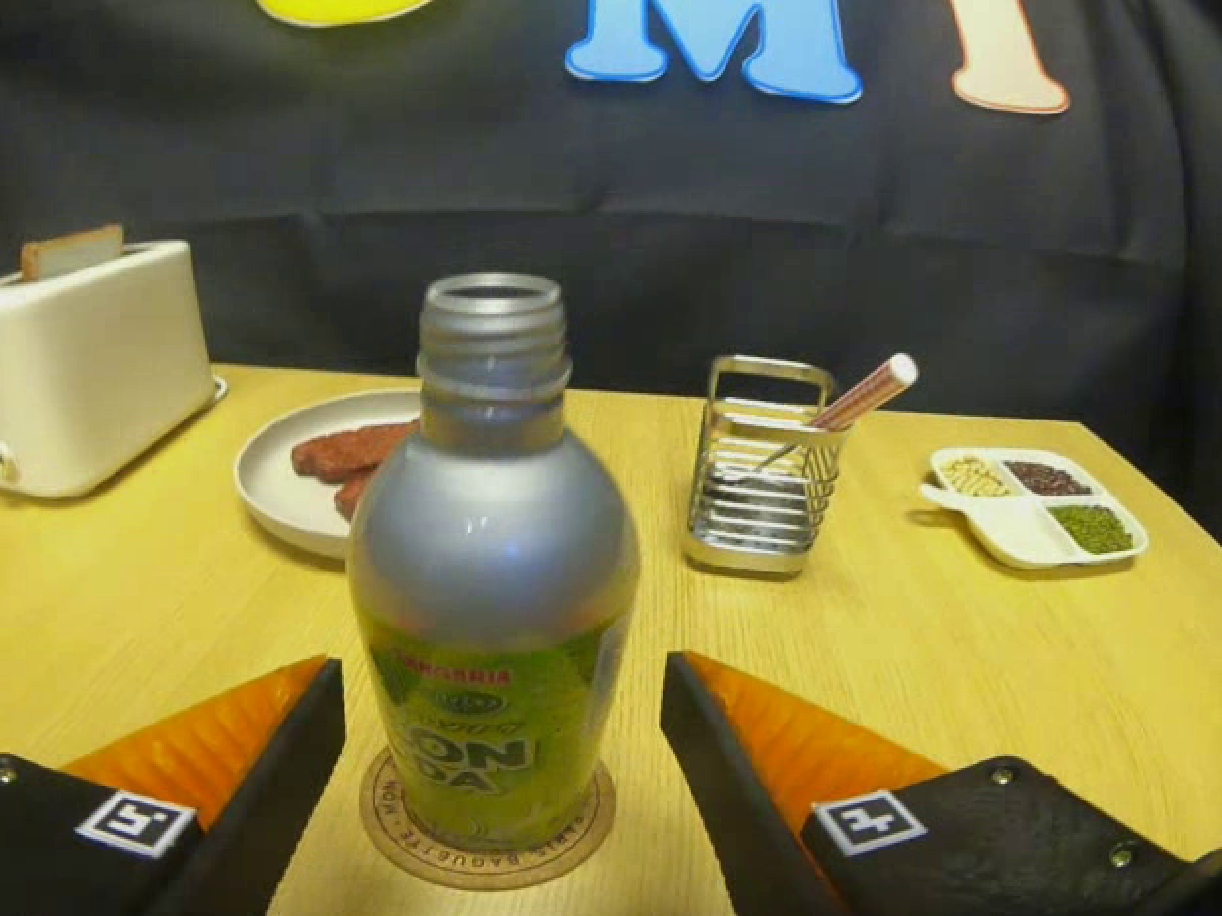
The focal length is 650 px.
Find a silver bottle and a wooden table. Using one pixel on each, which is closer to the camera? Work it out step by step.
Silver bottle: pixel (494, 567), depth ≈ 10.6 cm
Wooden table: pixel (26, 609), depth ≈ 27.5 cm
Depths: 10.6 < 27.5
Closer to the camera: silver bottle
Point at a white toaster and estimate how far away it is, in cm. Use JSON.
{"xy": [79, 362], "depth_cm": 37.3}
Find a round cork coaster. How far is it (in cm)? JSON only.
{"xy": [490, 869], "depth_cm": 15.5}
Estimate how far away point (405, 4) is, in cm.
56.1
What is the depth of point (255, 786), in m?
0.085
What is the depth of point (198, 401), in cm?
51.7
